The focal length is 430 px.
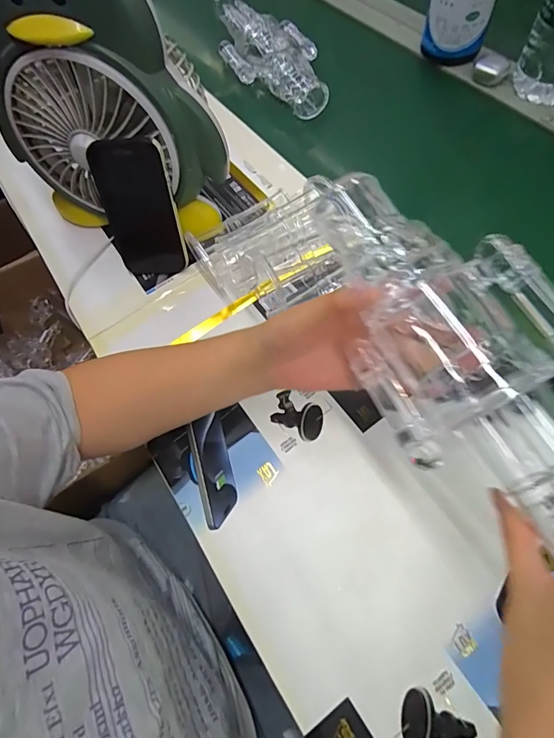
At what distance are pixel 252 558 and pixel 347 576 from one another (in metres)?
0.079

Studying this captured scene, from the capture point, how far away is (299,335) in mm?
305

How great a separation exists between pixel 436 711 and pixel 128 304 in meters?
0.454

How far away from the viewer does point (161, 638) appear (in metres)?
0.355

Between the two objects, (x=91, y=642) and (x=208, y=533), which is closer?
(x=91, y=642)

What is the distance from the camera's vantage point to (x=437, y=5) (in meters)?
0.558

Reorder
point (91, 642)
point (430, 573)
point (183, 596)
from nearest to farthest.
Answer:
1. point (91, 642)
2. point (430, 573)
3. point (183, 596)

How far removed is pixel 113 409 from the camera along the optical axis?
0.378 metres

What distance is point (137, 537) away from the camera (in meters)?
0.495

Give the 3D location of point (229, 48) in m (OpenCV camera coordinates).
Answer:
(-0.073, -0.494, 0.615)

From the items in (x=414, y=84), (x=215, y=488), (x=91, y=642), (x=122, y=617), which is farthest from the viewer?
(x=414, y=84)

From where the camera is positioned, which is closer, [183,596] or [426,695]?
[426,695]

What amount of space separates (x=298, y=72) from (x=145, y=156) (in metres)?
0.330

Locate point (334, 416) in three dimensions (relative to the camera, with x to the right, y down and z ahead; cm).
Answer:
(5.5, 4.2, 42.3)

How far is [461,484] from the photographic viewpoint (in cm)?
39.4

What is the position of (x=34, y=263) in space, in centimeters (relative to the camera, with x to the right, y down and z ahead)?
(-41.9, -18.6, 71.3)

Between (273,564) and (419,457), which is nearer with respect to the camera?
(419,457)

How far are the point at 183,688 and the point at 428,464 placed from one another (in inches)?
10.12

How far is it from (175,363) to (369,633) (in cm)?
25.8

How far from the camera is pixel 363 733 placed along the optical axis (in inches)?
13.13

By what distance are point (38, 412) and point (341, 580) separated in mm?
279

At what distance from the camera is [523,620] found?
0.740ft

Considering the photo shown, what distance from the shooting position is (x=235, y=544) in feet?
1.264
